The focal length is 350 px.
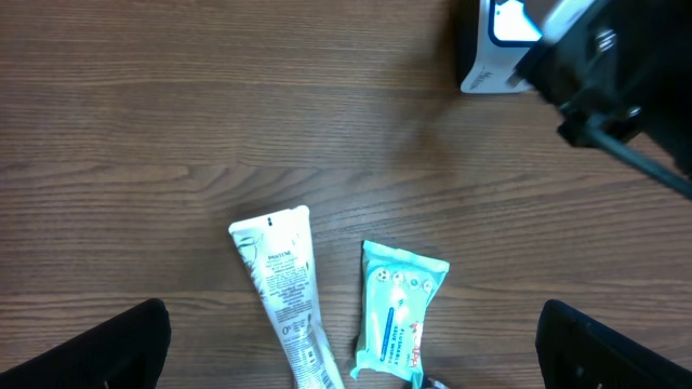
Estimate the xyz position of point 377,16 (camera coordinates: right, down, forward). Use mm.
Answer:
(35, -202, 395)

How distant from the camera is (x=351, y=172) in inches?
14.64

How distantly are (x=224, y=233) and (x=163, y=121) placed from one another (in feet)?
0.42

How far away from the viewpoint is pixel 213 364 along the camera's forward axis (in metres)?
0.34

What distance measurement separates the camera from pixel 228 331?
1.114 ft

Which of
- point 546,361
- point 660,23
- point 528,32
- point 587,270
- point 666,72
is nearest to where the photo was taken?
point 546,361

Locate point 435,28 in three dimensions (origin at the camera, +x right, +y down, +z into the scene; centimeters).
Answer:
(10.2, -19.3, 40.3)

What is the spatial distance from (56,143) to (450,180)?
399 millimetres

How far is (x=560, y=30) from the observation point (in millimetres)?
133

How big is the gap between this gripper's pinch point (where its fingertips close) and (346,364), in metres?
0.29

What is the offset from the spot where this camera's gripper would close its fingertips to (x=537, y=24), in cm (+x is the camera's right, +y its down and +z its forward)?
(7.7, -10.2, 4.4)

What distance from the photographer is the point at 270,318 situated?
30.7 cm

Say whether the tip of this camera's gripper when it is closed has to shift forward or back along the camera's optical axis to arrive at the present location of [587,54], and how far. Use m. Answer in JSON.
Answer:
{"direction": "forward", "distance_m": 0.042}

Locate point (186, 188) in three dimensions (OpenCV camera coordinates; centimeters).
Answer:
(-15.9, -0.7, 34.8)

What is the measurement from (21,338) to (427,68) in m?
0.48

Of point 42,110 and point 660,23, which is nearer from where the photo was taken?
point 660,23

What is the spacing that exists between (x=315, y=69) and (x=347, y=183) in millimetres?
128

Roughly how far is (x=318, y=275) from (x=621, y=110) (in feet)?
0.91

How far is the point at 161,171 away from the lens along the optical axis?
0.35m

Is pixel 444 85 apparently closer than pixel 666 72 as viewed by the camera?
No

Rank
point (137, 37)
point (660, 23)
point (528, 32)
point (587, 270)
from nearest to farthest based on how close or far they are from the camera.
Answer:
point (660, 23) → point (528, 32) → point (137, 37) → point (587, 270)

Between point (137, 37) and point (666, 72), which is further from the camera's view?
point (137, 37)

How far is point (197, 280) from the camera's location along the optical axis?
13.40 inches

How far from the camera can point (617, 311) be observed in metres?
0.40

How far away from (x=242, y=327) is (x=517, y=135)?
14.29 inches

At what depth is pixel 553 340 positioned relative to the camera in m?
0.08

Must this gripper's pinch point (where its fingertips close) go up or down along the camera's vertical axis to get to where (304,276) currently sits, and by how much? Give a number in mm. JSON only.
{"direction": "down", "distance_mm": 40}
